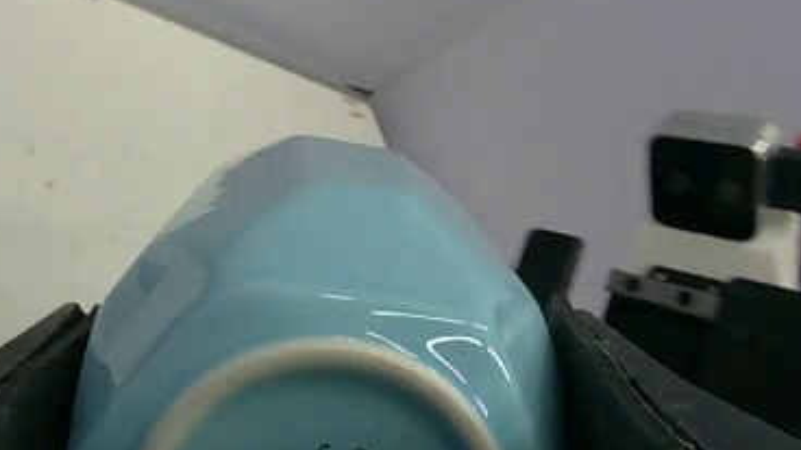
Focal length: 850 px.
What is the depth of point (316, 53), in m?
1.005
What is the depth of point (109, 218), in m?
0.596
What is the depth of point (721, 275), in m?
0.316
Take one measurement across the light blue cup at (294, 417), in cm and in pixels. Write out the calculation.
Actual span ≈ 6.2 cm
Edges: (75, 417), (558, 417)
Span in pixels = 558 - 75 = 483 px
